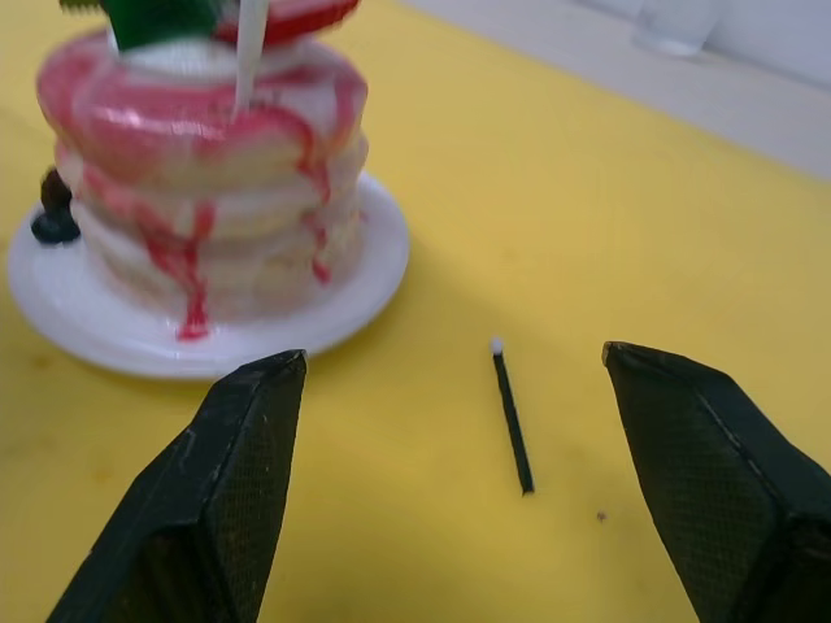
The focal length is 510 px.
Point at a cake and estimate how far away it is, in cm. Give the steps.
Pixel: (217, 213)
Edges: (71, 190), (360, 172)
Size in the image = √((360 − 71)² + (190 − 172)²) = 290 px
Actual size ≈ 7.6 cm
Depth = focal length × actual size / size in the image = 510 × 7.6 / 290 = 13.4 cm
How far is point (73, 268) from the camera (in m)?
0.15
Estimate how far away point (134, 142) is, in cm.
11.6
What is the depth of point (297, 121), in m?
0.13
